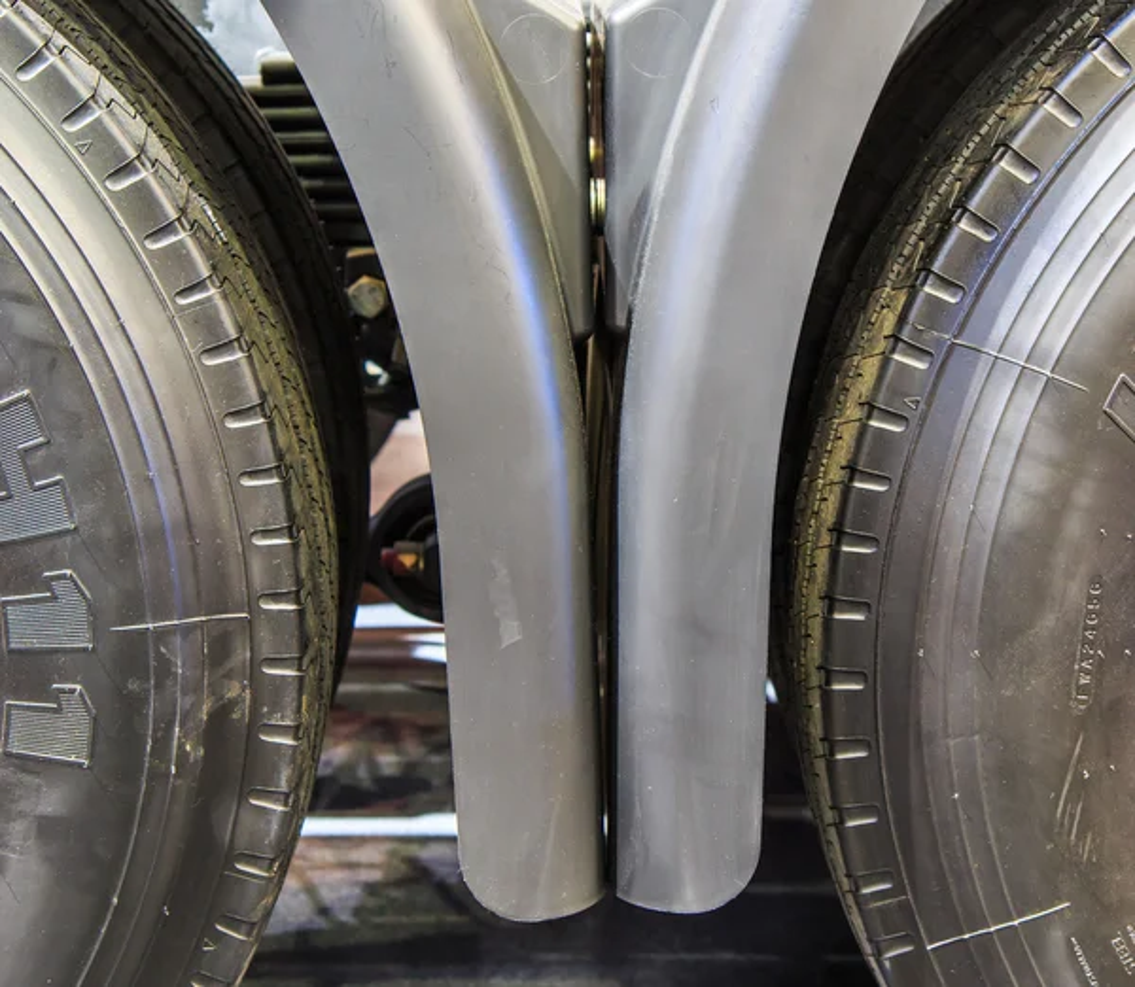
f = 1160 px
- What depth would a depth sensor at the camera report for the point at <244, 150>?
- Approximately 72.3 centimeters
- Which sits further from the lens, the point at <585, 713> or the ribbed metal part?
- The ribbed metal part
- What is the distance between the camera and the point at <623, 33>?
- Approximately 56.7 centimeters
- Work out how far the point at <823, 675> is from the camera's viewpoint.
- Approximately 61.4 centimeters
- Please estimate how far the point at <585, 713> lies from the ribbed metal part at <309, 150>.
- Approximately 52.3 centimeters
